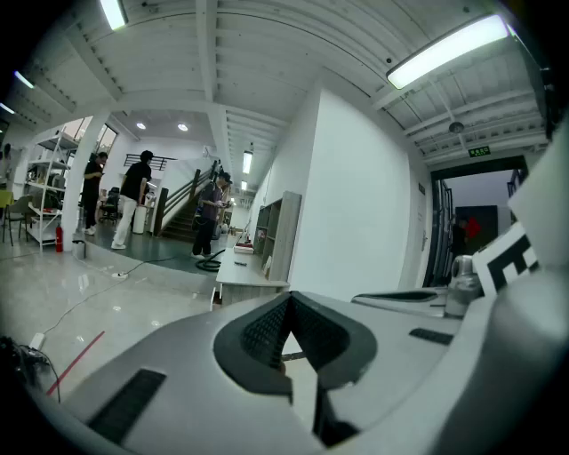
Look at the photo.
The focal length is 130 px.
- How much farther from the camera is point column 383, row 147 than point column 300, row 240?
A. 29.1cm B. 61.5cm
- A
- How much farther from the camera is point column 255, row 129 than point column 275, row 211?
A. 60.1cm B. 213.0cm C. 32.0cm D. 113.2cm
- D
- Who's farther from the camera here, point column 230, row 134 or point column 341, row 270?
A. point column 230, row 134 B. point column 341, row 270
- A
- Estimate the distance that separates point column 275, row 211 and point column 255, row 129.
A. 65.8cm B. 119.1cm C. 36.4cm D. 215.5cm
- D
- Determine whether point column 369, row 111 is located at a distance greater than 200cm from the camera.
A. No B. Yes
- A
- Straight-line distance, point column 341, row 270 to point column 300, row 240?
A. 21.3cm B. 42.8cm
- B
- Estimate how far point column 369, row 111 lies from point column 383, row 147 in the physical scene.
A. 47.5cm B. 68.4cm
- A
